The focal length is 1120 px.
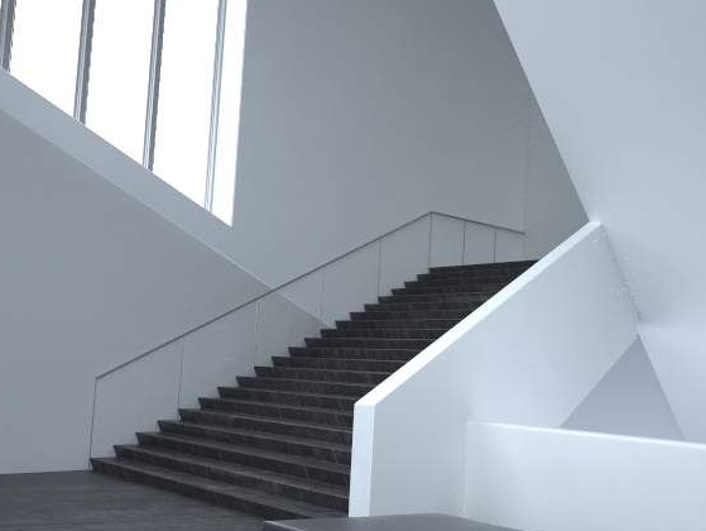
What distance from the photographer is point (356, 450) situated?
406 inches

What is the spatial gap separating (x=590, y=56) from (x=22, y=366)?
8401 mm

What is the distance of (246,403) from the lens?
16.0 metres

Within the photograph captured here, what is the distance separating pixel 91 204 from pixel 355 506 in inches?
294

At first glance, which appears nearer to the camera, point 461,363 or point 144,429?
point 461,363

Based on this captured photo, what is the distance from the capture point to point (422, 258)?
2169cm

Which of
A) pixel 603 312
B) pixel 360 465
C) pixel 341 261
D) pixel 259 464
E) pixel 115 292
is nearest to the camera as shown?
pixel 360 465

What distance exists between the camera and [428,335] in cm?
1685

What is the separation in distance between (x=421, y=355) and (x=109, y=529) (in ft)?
11.1

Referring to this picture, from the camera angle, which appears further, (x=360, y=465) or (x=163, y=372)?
(x=163, y=372)

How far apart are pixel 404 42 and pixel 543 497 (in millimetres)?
12530

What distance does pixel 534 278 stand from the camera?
13.3 m

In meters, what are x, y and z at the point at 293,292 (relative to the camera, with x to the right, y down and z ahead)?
(-0.99, 0.45, 19.00)

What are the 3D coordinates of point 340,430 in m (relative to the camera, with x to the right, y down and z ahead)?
(-0.14, 1.94, 13.29)

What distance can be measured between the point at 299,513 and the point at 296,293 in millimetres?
8272

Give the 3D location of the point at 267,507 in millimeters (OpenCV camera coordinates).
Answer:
(-868, 2464, 11592)

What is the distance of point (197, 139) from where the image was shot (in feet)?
60.0

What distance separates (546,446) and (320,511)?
7.65ft

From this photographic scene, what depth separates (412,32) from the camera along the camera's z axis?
850 inches

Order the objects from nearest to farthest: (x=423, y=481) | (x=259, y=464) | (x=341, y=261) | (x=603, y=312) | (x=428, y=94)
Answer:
(x=423, y=481)
(x=259, y=464)
(x=603, y=312)
(x=341, y=261)
(x=428, y=94)

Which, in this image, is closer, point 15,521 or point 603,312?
point 15,521

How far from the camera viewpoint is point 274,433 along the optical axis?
14675mm

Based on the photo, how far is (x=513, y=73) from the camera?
2425cm
